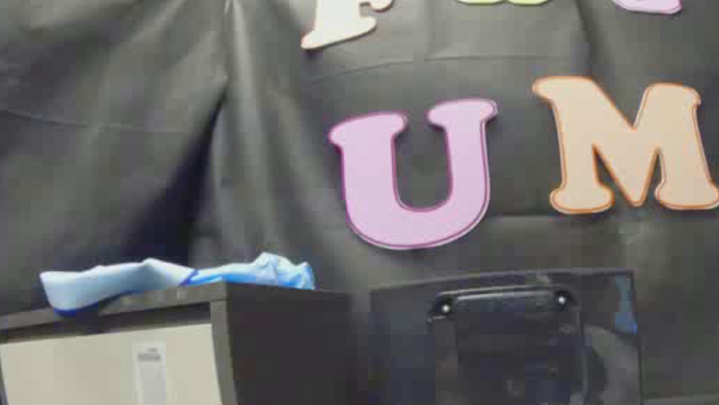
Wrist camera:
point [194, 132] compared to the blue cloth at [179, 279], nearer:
the blue cloth at [179, 279]
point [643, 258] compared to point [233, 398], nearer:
point [233, 398]
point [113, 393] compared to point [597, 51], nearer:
point [113, 393]
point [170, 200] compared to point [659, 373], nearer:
point [659, 373]
